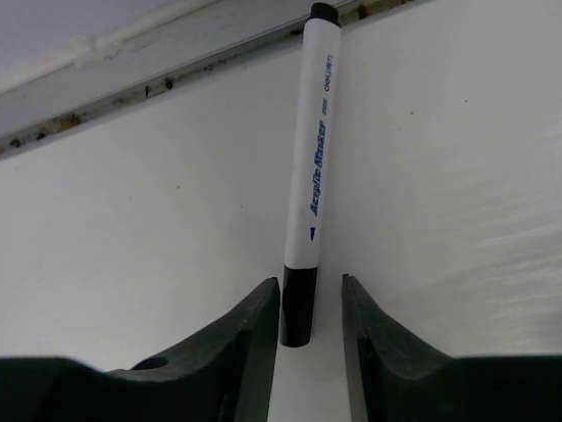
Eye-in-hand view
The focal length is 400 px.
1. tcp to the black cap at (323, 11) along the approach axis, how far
Estimated 70 millimeters.
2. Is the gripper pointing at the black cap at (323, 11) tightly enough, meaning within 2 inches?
no
